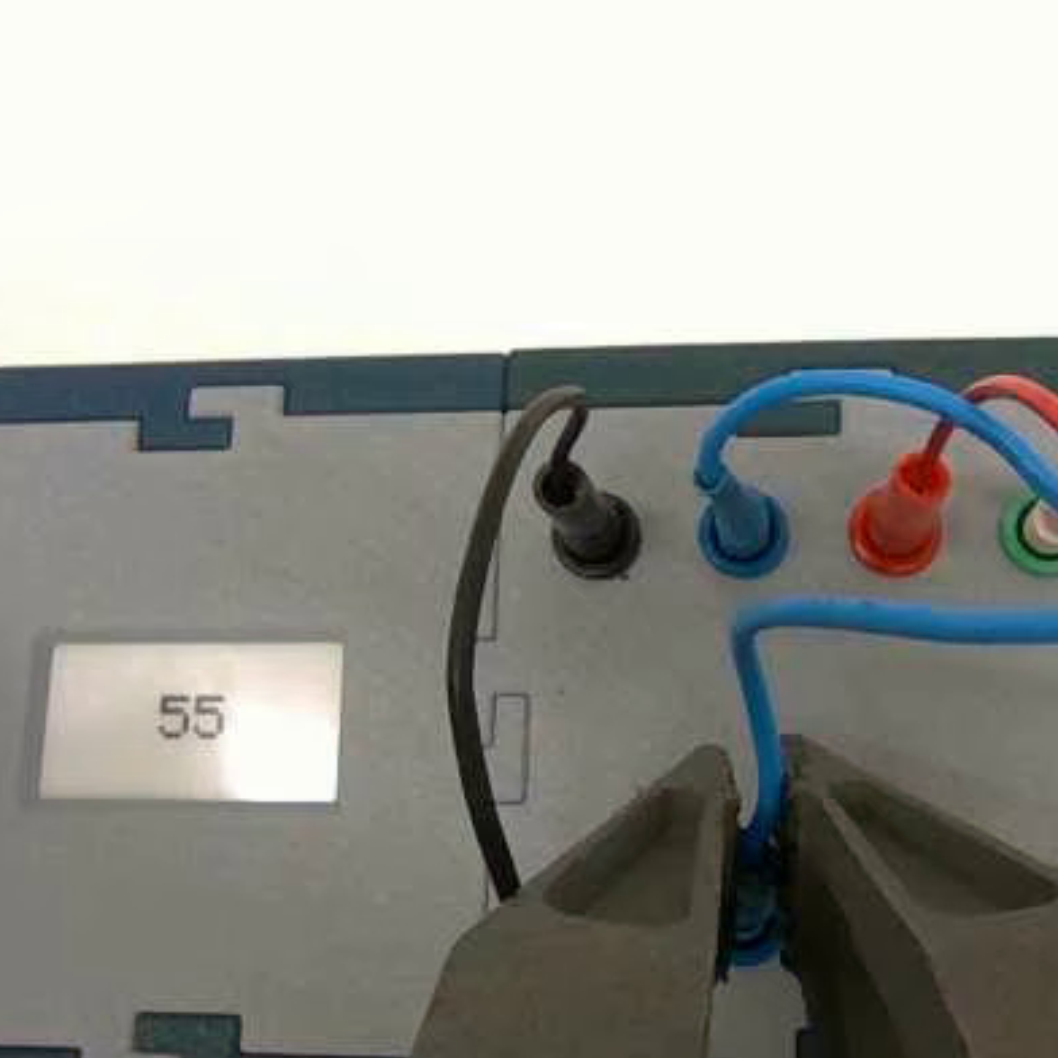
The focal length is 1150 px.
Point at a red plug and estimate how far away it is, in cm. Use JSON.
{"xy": [897, 514], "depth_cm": 16.3}
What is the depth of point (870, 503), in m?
0.17
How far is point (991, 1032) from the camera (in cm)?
7.3
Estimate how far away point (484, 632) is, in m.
0.18
